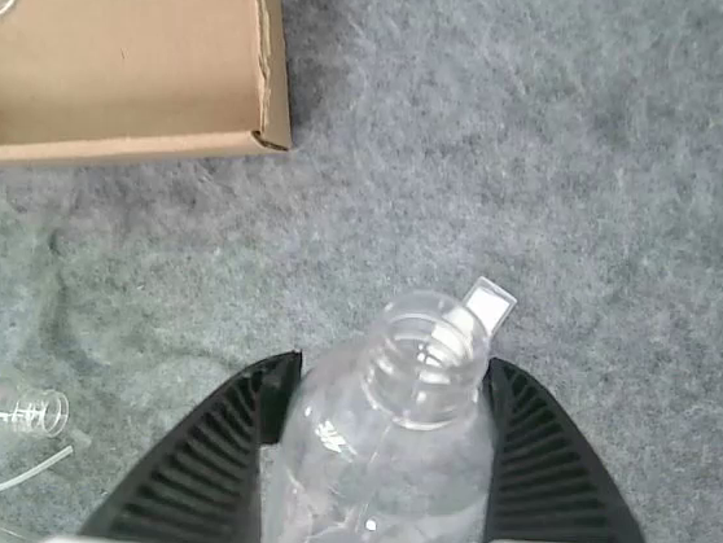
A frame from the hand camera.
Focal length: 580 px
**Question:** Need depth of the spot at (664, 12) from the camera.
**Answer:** Around 223 millimeters.

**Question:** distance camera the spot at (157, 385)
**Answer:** That's 255 millimeters.

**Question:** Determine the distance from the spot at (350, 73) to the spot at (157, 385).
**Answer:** About 154 millimeters.

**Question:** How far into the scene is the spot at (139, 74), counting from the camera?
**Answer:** It's about 242 millimeters away.

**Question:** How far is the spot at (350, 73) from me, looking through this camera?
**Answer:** Estimated at 235 millimeters.

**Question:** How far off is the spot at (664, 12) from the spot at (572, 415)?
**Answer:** It comes to 163 millimeters.

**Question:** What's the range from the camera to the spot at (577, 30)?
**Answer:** 226 millimeters from the camera.

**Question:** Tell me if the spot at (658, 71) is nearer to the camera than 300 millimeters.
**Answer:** yes

